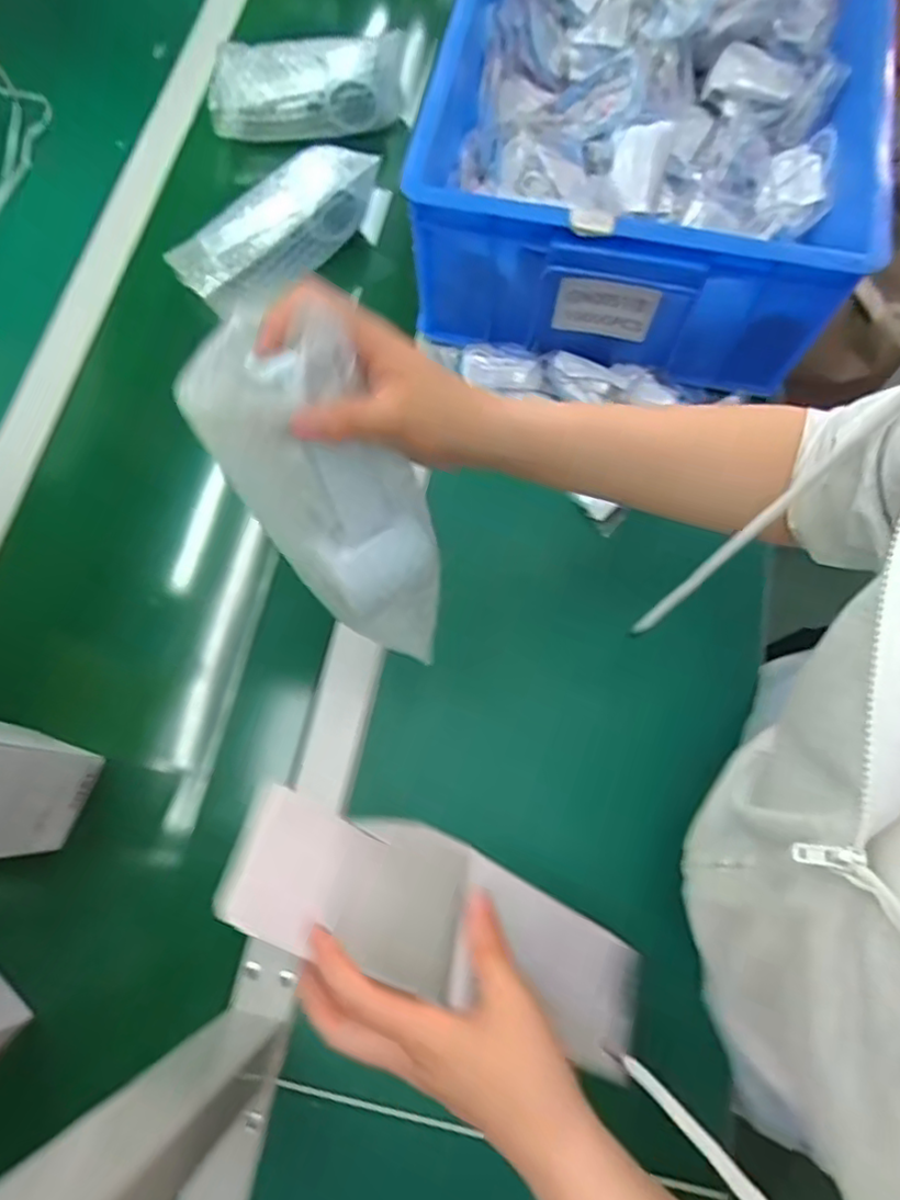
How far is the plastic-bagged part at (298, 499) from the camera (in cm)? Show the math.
Edge pixels: (206, 337), (432, 658)
Physical span ≈ 19.9 cm
Apparent span = √((432 − 206)² + (658 − 337)²) = 393 px
Focal length ≈ 690 px
Distance from the camera = focal length × physical span / apparent span = 690 × 19.9 / 393 = 34.9 cm
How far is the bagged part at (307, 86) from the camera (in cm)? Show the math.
Edge pixels: (207, 99), (401, 84)
Physical span ≈ 19.9 cm
Apparent span = √((401 − 207)² + (99 − 84)²) = 195 px
Distance from the camera = focal length × physical span / apparent span = 690 × 19.9 / 195 = 70.4 cm
